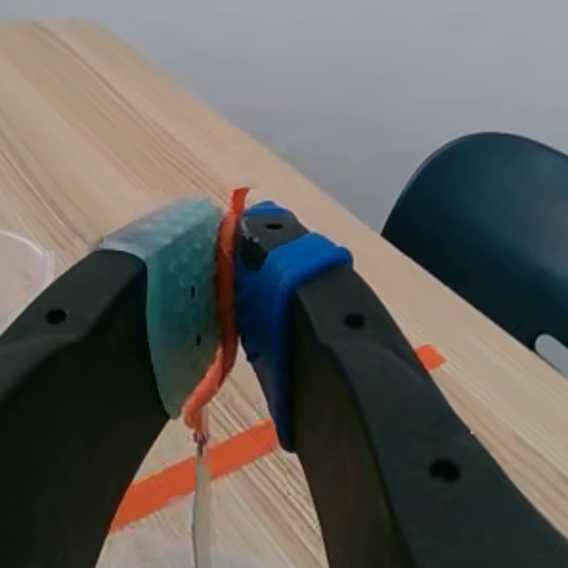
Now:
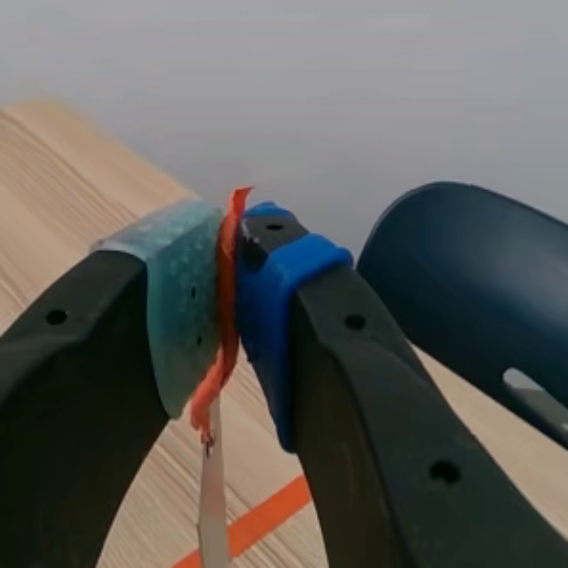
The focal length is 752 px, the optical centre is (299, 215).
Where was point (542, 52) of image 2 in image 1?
out of view
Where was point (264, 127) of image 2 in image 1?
[301, 84]
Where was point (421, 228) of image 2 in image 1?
[467, 177]
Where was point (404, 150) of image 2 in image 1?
[440, 126]
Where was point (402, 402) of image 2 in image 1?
on the gripper
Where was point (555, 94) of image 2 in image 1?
out of view
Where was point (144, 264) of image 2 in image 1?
on the gripper
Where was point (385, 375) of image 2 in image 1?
on the gripper
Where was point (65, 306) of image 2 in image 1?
on the gripper
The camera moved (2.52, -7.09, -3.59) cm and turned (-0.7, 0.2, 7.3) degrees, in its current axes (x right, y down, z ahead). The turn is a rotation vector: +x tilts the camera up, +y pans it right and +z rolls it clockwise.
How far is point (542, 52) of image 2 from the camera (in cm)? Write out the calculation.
Same point in image 1: out of view, so can't triangulate
Depth ≈ 104.5 cm
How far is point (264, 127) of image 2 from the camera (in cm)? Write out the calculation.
Same point in image 1: (301, 84)
Lens distortion: small
With the camera's turn undone = (301, 84) rotated by (0.7, -0.2, -7.3) degrees = (281, 76)
Parallax in y = 76 - 127 = -51 px
Pixels from centre = 76 - 215 = -139 px
Depth = (focal length * move down - pixels from centre * move ahead) / parallax = (752 * (-7.09) - (-139) * (-3.59)) / (-51) = (-5331.68 - 499.01) / (-51) = -5830.69 / (-51) = 114.3 cm
